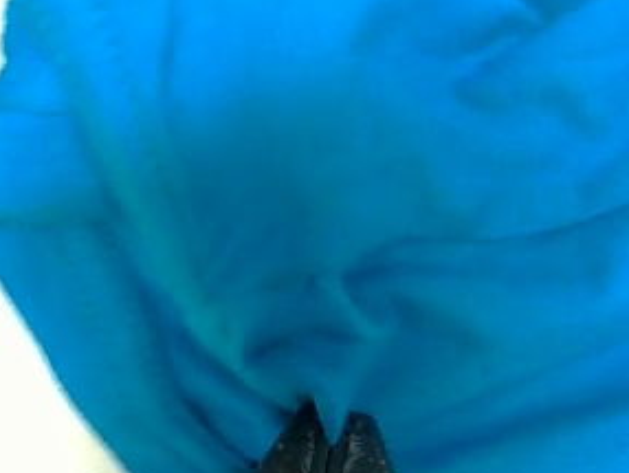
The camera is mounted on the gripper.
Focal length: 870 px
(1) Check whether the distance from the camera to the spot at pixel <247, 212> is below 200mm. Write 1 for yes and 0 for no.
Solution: 1
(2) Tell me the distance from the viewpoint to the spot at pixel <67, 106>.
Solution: 148mm
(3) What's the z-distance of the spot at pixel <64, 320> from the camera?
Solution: 152mm
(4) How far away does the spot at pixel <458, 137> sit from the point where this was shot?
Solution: 148mm
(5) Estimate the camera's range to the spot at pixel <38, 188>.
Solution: 147mm
